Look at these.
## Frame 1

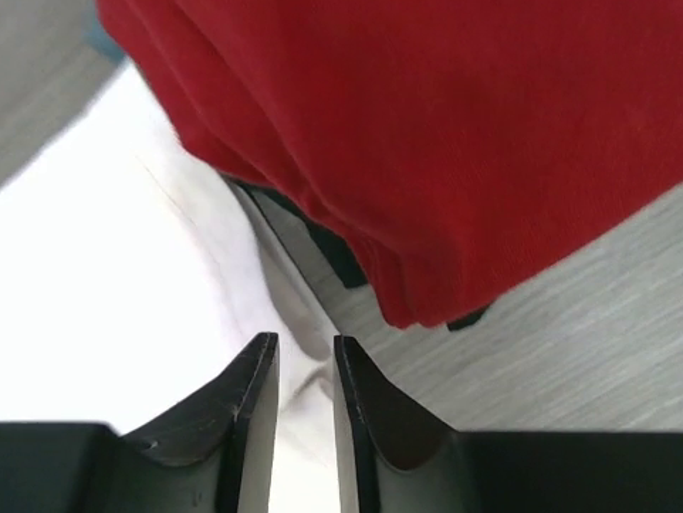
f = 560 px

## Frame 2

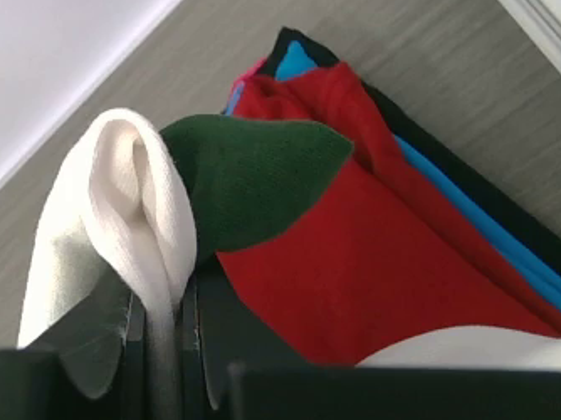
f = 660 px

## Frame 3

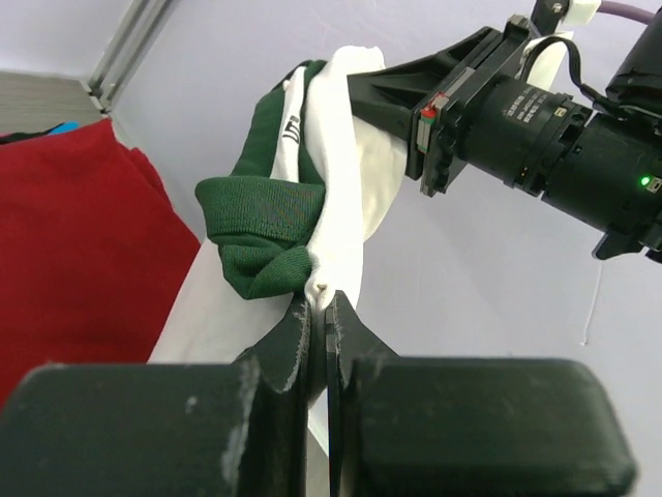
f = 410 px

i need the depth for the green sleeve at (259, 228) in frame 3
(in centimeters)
The green sleeve at (259, 228) in frame 3 sits about 15.2 cm away.
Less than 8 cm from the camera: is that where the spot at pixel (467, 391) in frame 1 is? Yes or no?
no
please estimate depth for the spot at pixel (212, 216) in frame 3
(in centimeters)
Looks like 15.9 cm.
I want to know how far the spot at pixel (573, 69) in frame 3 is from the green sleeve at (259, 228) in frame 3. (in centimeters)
22.7 cm or so.
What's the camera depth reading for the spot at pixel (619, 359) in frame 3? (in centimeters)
Close to 37.5 cm.
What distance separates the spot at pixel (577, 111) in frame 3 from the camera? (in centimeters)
Maybe 21.9 cm.
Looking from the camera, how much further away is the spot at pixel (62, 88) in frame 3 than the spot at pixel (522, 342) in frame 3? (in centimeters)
7.3 cm behind.
